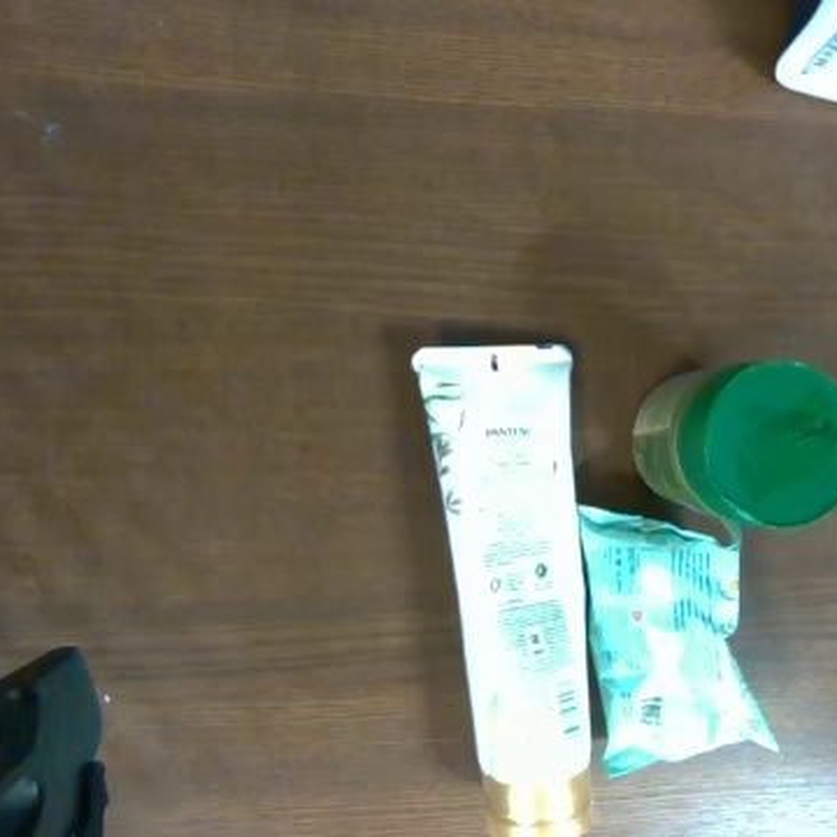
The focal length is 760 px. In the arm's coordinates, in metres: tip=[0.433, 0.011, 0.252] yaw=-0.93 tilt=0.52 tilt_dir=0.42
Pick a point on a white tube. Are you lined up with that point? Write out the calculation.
White tube: pixel (496, 387)
Where the gripper would land: (408, 520)
Offset right in the picture ≈ 0.038 m
Offset up in the picture ≈ 0.061 m
Picture right, in the arm's axes = (cos(yaw), sin(yaw)) = (cos(-0.93), sin(-0.93)) = (0.598, -0.802)
Picture up, in the arm's axes = (-sin(yaw), cos(yaw)) = (0.802, 0.598)
Move = offset right × picture right + offset up × picture up = 0.038 × (0.598, -0.802) + 0.061 × (0.802, 0.598) = (0.072, 0.006) m
New position = tip + move = (0.433, 0.011) + (0.072, 0.006) = (0.505, 0.017) m
Length of the move = √(0.072² + 0.006²) = 0.072 m
Lined up (within 0.02 m)? 0.072 ≥ 0.02, so no
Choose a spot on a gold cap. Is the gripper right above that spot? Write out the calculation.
Gold cap: pixel (554, 803)
Where the gripper would land: (408, 520)
Offset right in the picture ≈ 0.062 m
Offset up in the picture ≈ -0.114 m
Picture right, in the arm's axes = (cos(yaw), sin(yaw)) = (cos(-0.93), sin(-0.93)) = (0.598, -0.802)
Picture up, in the arm's axes = (-sin(yaw), cos(yaw)) = (0.802, 0.598)
Move = offset right × picture right + offset up × picture up = 0.062 × (0.598, -0.802) + (-0.114) × (0.802, 0.598) = (-0.054, -0.118) m
New position = tip + move = (0.433, 0.011) + (-0.054, -0.118) = (0.379, -0.107) m
Length of the move = √((-0.054)² + (-0.118)²) = 0.130 m
Lined up (within 0.02 m)? 0.130 ≥ 0.02, so no
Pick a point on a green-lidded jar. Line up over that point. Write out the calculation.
Green-lidded jar: pixel (745, 428)
Where the gripper would land: (408, 520)
Offset right in the picture ≈ 0.125 m
Offset up in the picture ≈ 0.043 m
Picture right, in the arm's axes = (cos(yaw), sin(yaw)) = (cos(-0.93), sin(-0.93)) = (0.598, -0.802)
Picture up, in the arm's axes = (-sin(yaw), cos(yaw)) = (0.802, 0.598)
Move = offset right × picture right + offset up × picture up = 0.125 × (0.598, -0.802) + 0.043 × (0.802, 0.598) = (0.109, -0.075) m
New position = tip + move = (0.433, 0.011) + (0.109, -0.075) = (0.542, -0.064) m
Length of the move = √(0.109² + (-0.075)²) = 0.132 m
Lined up before the move (within 0.02 m)? 0.132 ≥ 0.02, so no
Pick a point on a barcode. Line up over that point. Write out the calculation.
Barcode: pixel (652, 707)
Where the gripper would land: (408, 520)
Offset right in the picture ≈ 0.112 m
Offset up in the picture ≈ -0.084 m
Picture right, in the arm's axes = (cos(yaw), sin(yaw)) = (cos(-0.93), sin(-0.93)) = (0.598, -0.802)
Picture up, in the arm's axes = (-sin(yaw), cos(yaw)) = (0.802, 0.598)
Move = offset right × picture right + offset up × picture up = 0.112 × (0.598, -0.802) + (-0.084) × (0.802, 0.598) = (0.000, -0.140) m
New position = tip + move = (0.433, 0.011) + (0.000, -0.140) = (0.433, -0.129) m
Length of the move = √(0.000² + (-0.140)²) = 0.140 m
Lined up before the move (within 0.02 m)? 0.140 ≥ 0.02, so no
